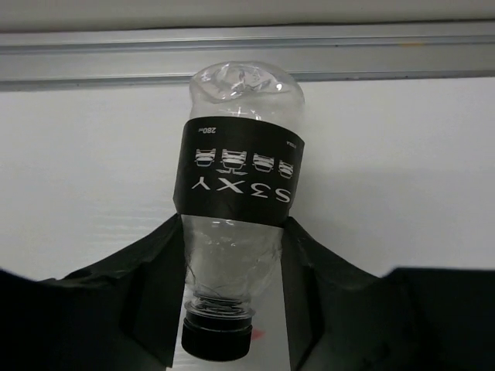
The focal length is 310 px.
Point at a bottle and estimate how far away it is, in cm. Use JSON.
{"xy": [244, 100], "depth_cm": 13.3}
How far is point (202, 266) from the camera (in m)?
0.127
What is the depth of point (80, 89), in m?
0.202
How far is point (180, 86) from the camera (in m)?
0.202
